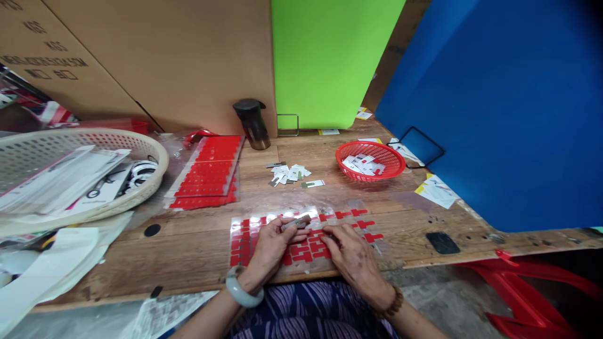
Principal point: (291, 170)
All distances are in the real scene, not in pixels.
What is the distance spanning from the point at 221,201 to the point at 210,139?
13.26 inches

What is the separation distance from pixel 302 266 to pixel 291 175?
0.868 ft

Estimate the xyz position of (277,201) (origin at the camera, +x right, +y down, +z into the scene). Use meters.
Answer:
(-0.036, 0.105, 0.377)

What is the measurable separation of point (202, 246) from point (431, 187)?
59.2 cm

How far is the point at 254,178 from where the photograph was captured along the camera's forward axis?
0.43 metres

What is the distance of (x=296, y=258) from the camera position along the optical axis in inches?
11.28

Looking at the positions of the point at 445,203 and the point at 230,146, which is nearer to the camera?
the point at 445,203

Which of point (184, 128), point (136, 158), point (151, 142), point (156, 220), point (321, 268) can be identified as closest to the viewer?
point (321, 268)

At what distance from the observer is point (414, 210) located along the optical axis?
35.2 centimetres

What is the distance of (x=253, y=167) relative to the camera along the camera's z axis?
462 millimetres

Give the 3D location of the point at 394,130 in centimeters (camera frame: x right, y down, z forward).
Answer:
(37.5, -18.9, 53.4)

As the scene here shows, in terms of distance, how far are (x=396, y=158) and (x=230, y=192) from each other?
1.529 ft

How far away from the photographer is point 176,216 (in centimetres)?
36.3

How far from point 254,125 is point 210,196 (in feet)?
0.95

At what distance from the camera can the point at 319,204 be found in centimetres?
36.6

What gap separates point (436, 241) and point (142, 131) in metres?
0.90

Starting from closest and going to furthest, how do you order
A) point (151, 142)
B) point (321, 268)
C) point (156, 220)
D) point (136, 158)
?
point (321, 268)
point (156, 220)
point (151, 142)
point (136, 158)

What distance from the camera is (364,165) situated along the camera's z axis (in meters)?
0.43

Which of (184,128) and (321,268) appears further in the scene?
(184,128)

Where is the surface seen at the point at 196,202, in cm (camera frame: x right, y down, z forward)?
(-24.4, 11.1, 38.0)

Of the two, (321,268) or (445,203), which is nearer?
(321,268)

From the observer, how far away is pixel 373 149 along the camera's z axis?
17.50 inches

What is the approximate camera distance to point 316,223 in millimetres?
333
